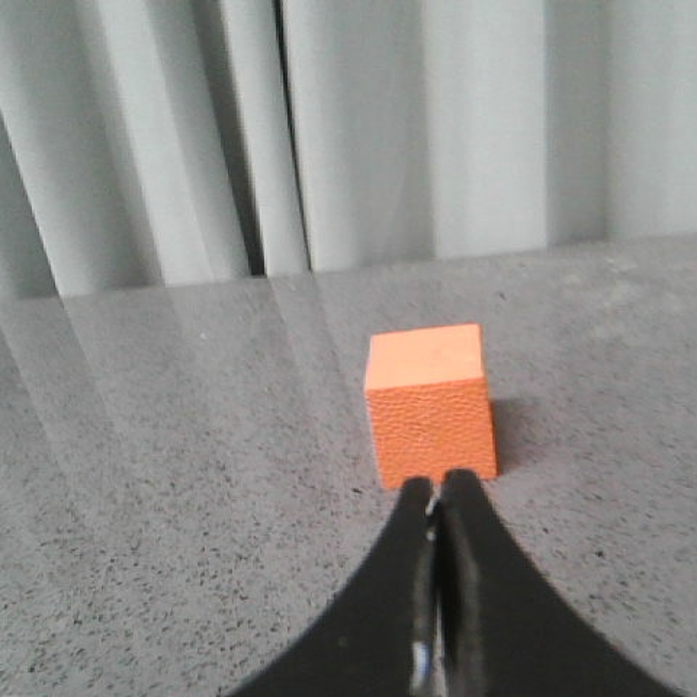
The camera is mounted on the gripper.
forward reach from the jaw tips to the orange cube (centimeters) = 21.1
